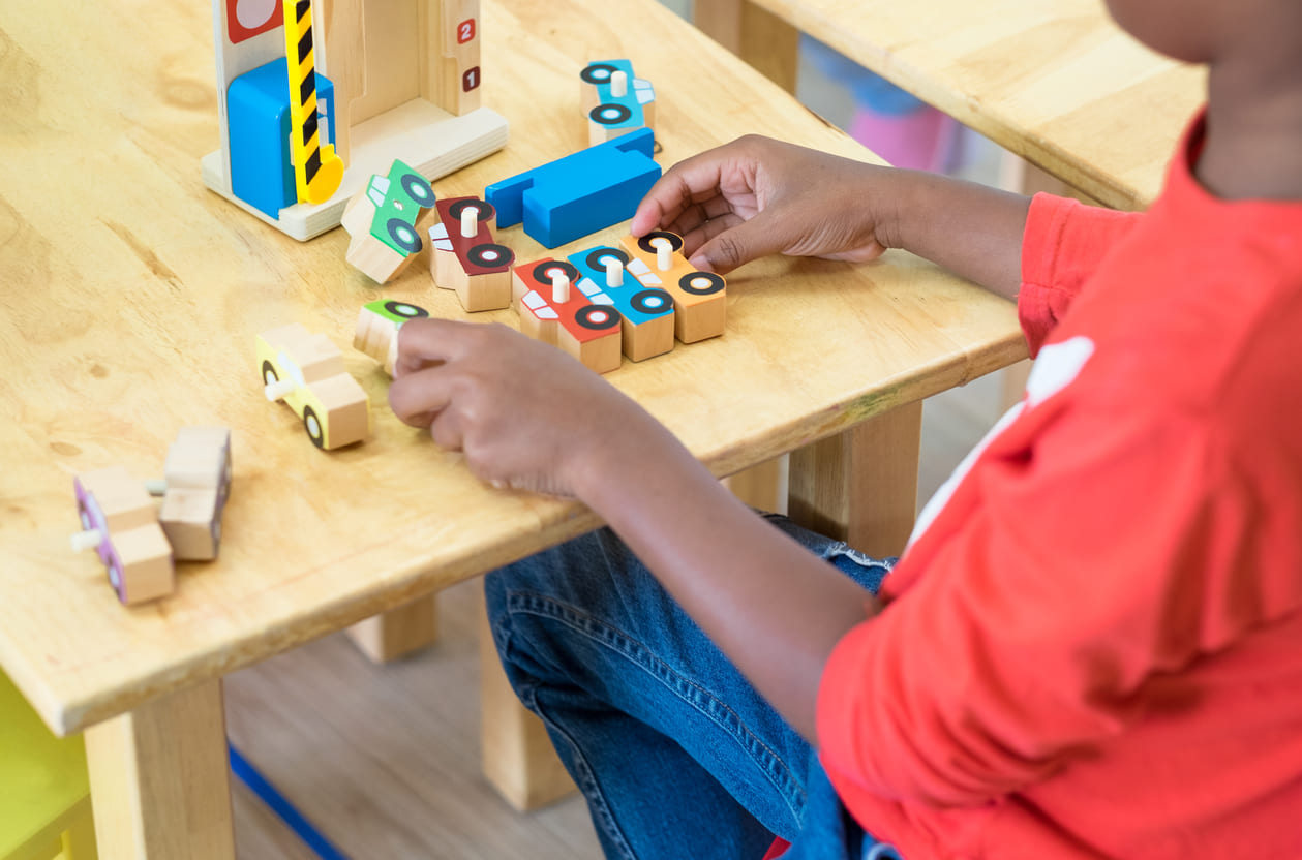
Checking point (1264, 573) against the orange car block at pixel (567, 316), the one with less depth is point (1264, 573).
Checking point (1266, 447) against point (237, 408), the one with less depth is point (1266, 447).
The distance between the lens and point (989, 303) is 108.5cm.
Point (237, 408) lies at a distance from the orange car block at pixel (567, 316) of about 15.4cm.
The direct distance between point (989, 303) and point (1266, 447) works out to 31.8cm.
